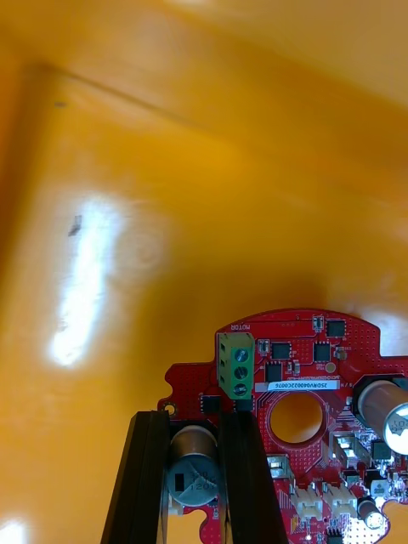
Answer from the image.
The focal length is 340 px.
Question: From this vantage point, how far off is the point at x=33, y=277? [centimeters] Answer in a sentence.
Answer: From the viewpoint of this photo, the point at x=33, y=277 is 12.2 centimeters away.

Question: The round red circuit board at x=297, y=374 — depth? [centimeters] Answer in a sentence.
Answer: Looking through the camera, the round red circuit board at x=297, y=374 is about 10.8 centimeters away.

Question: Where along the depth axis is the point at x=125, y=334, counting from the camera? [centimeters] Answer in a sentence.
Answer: In this image, the depth of the point at x=125, y=334 is roughly 12.6 centimeters.

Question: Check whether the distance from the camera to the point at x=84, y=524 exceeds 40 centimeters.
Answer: No

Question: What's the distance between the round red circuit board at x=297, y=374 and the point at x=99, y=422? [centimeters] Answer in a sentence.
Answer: The direct distance between the round red circuit board at x=297, y=374 and the point at x=99, y=422 works out to 8.2 centimeters.

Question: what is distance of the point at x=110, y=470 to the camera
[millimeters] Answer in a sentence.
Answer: From where the picture was taken, the point at x=110, y=470 is about 140 millimeters away.

